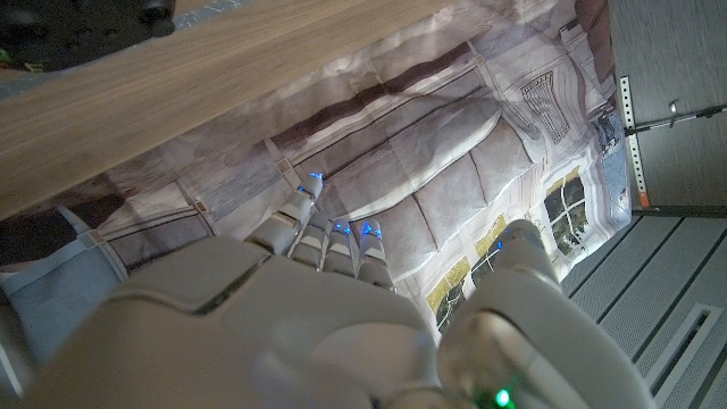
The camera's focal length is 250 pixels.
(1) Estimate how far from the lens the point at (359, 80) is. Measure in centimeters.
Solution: 56.1 cm.
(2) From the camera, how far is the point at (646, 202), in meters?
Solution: 1.672 m.
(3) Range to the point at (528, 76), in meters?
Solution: 0.728 m.
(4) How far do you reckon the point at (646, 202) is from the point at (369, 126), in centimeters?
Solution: 216.7 cm.
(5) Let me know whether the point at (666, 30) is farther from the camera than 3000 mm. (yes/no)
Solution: No.
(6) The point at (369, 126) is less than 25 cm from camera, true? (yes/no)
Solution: No.
